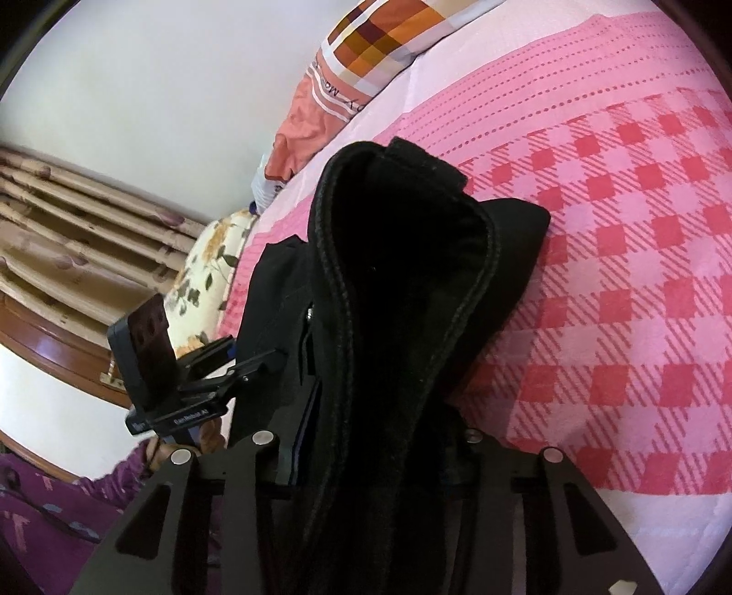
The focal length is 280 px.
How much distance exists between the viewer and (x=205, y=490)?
5.9cm

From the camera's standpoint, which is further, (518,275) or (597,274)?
(518,275)

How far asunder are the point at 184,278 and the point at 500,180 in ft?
3.778

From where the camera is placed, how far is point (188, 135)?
0.708 meters

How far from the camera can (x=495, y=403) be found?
0.348ft

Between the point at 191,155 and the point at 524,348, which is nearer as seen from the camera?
the point at 524,348

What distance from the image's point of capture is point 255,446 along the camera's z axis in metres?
0.072

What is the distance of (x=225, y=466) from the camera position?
0.215 ft

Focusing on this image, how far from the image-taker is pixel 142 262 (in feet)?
3.473

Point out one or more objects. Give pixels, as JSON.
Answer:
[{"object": "white wall", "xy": [160, 82]}]

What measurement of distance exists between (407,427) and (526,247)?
9.0 cm

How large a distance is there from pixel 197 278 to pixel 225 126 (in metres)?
0.541

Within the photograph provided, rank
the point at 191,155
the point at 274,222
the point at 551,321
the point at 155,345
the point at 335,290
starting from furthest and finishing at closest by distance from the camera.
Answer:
the point at 191,155
the point at 274,222
the point at 155,345
the point at 551,321
the point at 335,290

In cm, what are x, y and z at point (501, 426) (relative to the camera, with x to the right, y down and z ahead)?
(5.6, 4.7, 10.0)

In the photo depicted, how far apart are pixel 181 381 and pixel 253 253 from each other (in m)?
0.578

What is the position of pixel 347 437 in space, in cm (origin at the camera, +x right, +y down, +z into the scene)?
(-0.5, 3.4, 7.0)

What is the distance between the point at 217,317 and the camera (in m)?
0.827

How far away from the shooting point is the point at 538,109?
0.397ft
